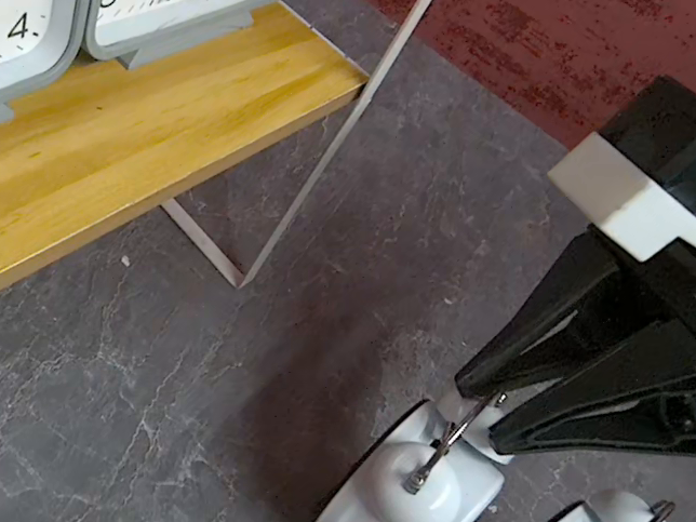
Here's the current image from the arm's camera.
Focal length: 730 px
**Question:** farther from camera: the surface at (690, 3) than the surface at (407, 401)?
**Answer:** Yes

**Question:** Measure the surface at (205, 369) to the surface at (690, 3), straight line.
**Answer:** 558 mm

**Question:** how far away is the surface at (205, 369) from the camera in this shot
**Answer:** 433 mm

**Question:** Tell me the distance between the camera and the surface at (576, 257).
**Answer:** 362 mm

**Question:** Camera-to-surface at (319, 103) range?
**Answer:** 353 mm

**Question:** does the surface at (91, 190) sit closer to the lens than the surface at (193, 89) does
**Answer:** Yes

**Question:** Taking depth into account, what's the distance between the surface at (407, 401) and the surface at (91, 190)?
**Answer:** 292 mm

